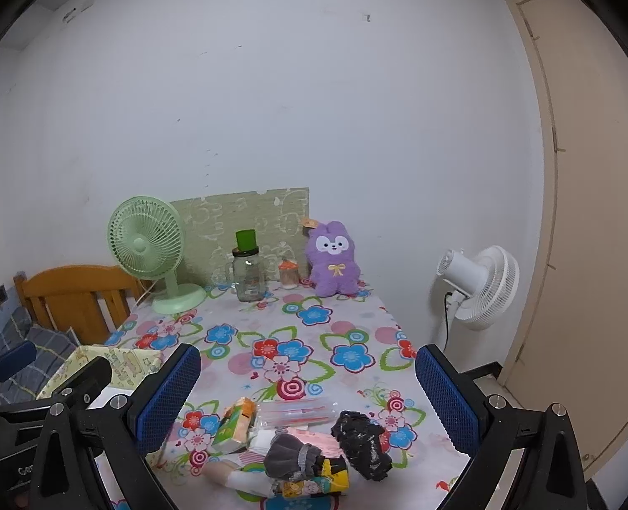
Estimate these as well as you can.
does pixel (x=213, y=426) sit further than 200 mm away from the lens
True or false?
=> True
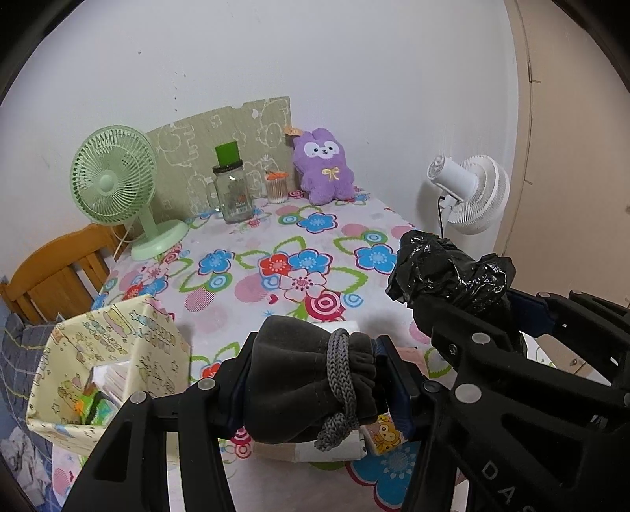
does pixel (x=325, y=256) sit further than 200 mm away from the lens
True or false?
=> True
